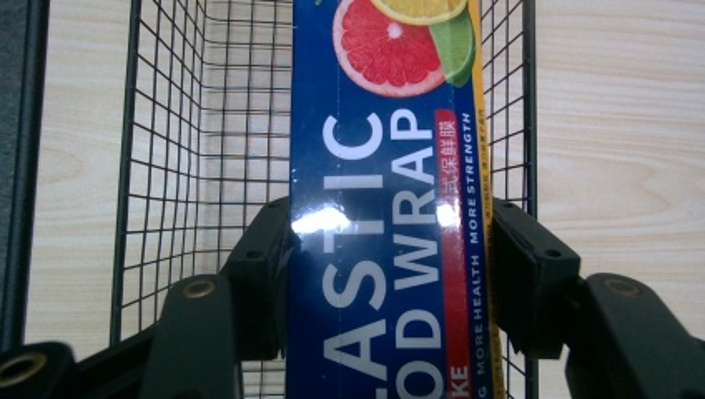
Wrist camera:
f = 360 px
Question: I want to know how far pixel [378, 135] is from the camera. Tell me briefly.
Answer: Somewhere near 7.6 centimeters.

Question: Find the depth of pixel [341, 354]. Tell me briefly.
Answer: Approximately 6.8 centimeters.

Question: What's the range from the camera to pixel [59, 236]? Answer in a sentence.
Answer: Its depth is about 19.6 centimeters.

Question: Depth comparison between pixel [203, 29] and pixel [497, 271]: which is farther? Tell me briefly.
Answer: Probably pixel [203, 29].

